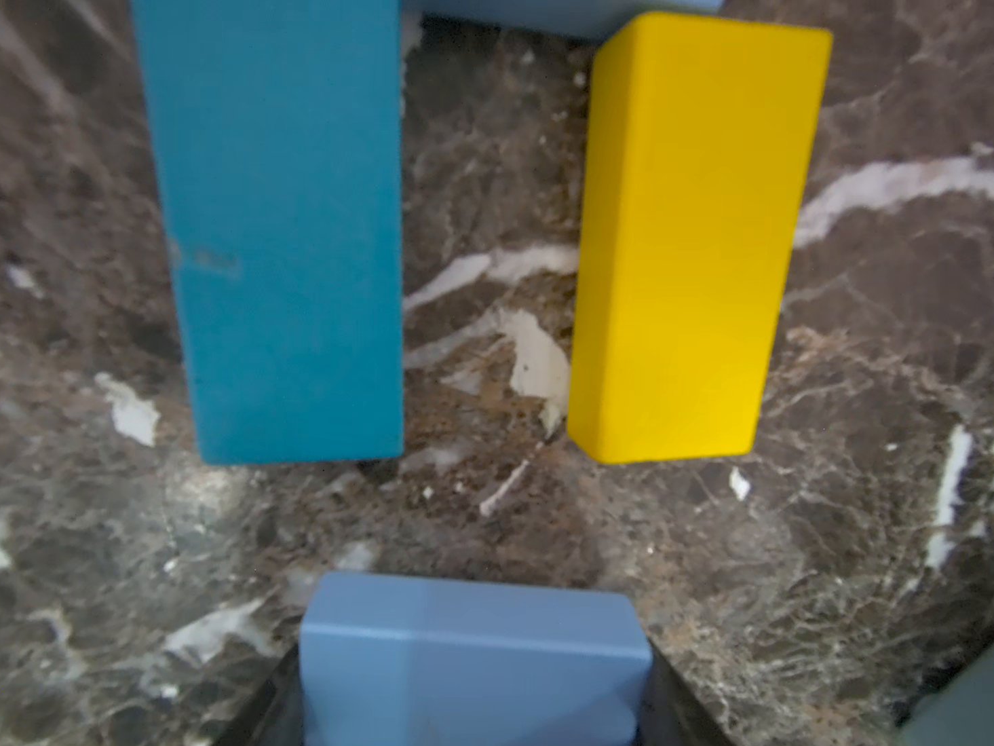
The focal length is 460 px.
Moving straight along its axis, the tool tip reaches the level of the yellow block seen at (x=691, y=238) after 1.1 cm.
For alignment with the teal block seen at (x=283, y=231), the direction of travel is left.
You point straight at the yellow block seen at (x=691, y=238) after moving 3.4 cm to the right and 7.8 cm up.
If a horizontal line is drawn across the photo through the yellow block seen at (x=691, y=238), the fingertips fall below it.
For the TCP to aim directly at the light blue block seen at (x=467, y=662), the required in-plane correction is 0.0 cm to the left and 1.5 cm up.
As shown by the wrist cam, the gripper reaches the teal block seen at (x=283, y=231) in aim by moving up.
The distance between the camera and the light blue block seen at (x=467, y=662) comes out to 7.9 cm.
